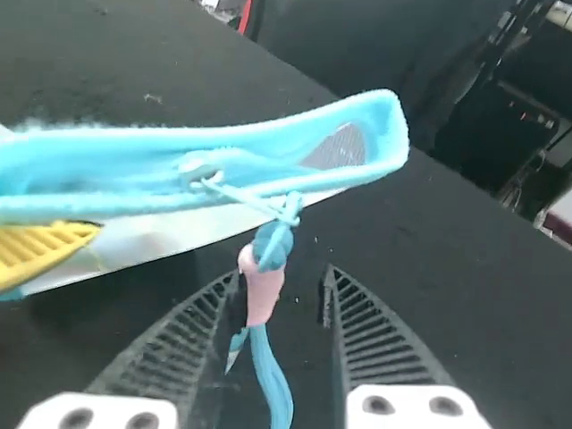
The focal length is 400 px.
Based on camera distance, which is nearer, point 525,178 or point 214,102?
point 214,102

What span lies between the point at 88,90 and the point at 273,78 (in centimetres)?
20.0

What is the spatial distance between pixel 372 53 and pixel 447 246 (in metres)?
0.538

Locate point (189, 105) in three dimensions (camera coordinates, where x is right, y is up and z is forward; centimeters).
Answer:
(-10.5, 11.1, 40.6)

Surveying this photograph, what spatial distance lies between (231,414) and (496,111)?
1521 mm

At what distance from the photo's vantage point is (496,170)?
5.108ft

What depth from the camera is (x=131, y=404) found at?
0.243 ft

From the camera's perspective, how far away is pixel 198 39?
1.607 ft

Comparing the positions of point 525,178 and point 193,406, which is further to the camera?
point 525,178

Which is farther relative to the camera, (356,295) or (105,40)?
(105,40)

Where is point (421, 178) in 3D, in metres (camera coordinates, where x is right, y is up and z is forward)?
(0.133, 0.038, 0.419)

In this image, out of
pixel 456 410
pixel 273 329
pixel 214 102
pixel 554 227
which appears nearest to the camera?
pixel 456 410

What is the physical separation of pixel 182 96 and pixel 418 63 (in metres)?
0.536

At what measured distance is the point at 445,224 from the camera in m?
0.383

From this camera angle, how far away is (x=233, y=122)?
1.333 ft

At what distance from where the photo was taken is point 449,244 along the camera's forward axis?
367 mm

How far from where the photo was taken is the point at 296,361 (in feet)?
0.859

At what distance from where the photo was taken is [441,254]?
1.170 ft

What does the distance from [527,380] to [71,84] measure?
0.463 metres

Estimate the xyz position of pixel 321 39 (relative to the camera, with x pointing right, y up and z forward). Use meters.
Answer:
(0.055, 0.350, 0.808)

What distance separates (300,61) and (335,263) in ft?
2.137

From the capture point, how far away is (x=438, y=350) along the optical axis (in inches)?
11.57

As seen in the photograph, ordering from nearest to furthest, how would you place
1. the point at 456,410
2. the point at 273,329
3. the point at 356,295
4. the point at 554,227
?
the point at 456,410 < the point at 356,295 < the point at 273,329 < the point at 554,227
